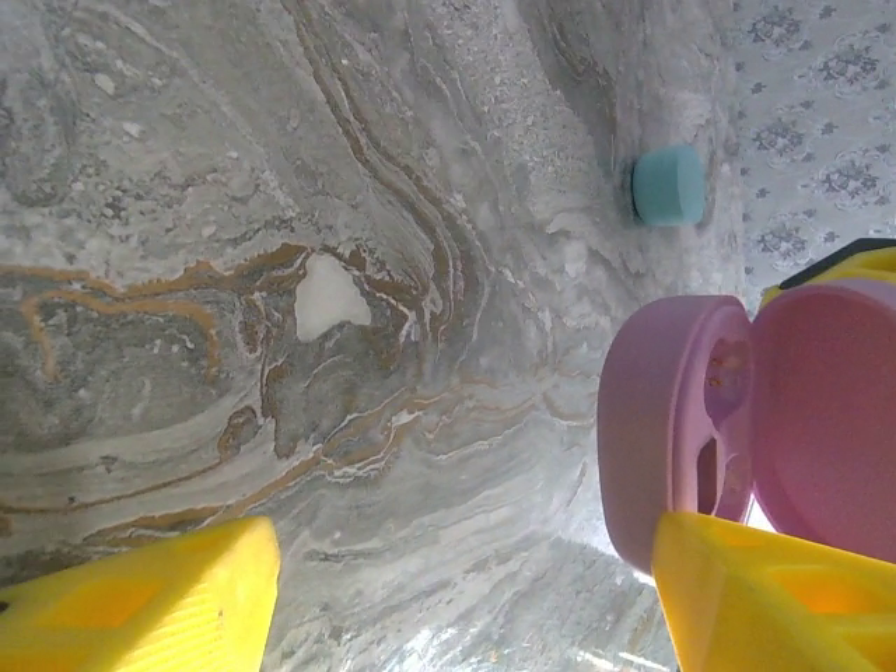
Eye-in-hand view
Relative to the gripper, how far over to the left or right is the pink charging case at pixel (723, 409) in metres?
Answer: 0.047 meters to the right
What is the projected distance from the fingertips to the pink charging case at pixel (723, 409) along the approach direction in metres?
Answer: Approximately 0.016 meters
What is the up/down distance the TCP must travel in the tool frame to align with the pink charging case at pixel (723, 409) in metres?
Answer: 0.017 meters up
